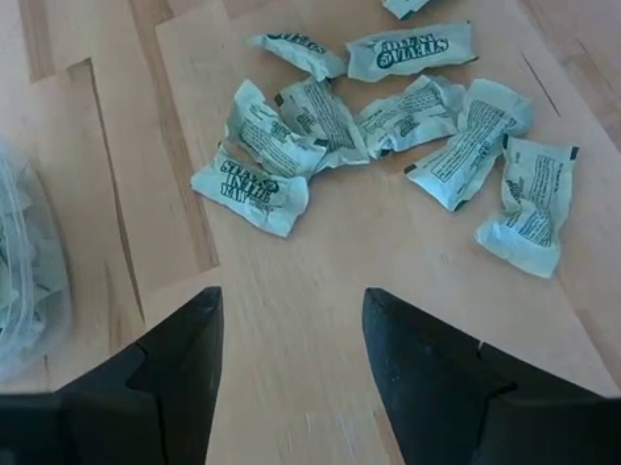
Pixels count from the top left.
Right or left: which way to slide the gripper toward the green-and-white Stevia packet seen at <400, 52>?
right
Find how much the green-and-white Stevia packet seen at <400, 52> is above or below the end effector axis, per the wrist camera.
6.8 centimetres up
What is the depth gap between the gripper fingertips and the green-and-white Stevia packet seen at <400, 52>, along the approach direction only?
12.4 centimetres
